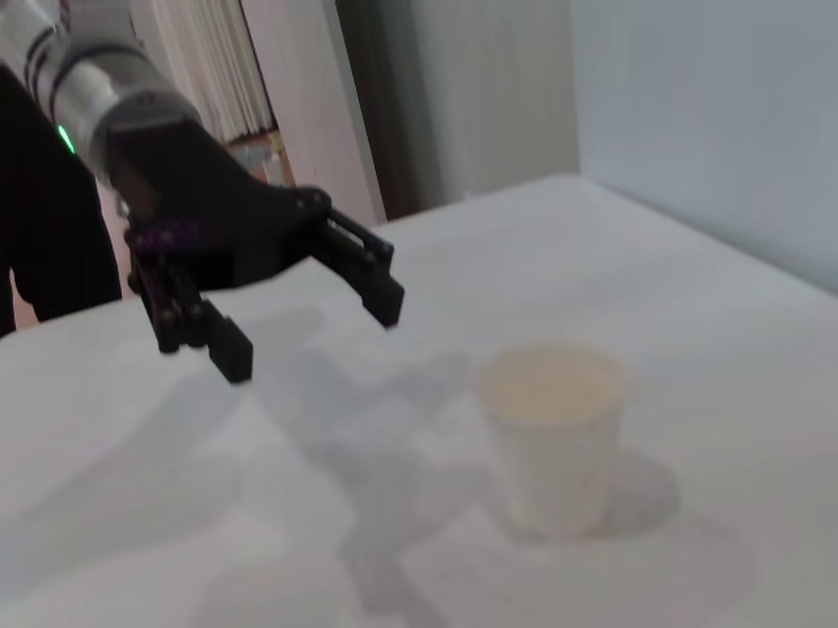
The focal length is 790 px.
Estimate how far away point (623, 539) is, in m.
0.397
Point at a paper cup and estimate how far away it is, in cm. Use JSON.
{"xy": [554, 436], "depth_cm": 36.3}
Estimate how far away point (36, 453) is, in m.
0.541
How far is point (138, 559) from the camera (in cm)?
43.5
